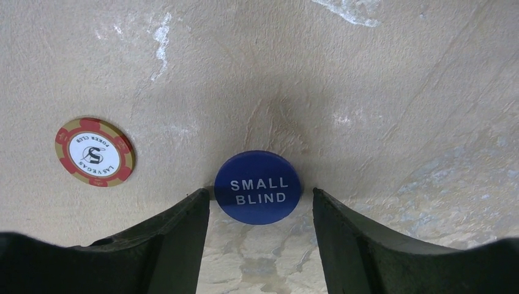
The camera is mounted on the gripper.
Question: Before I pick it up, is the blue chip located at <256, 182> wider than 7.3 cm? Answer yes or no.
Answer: no

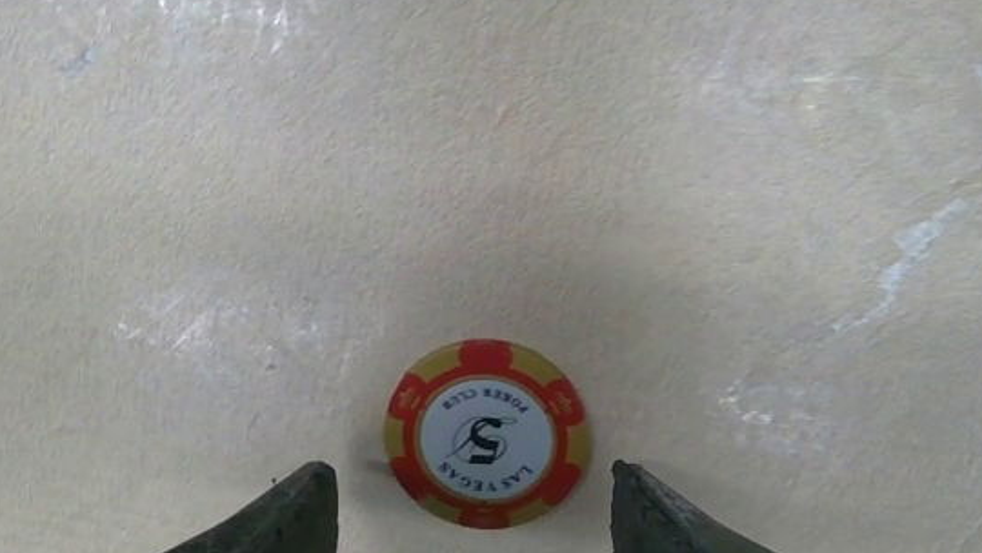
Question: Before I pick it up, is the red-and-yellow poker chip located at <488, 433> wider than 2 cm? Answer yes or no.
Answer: yes

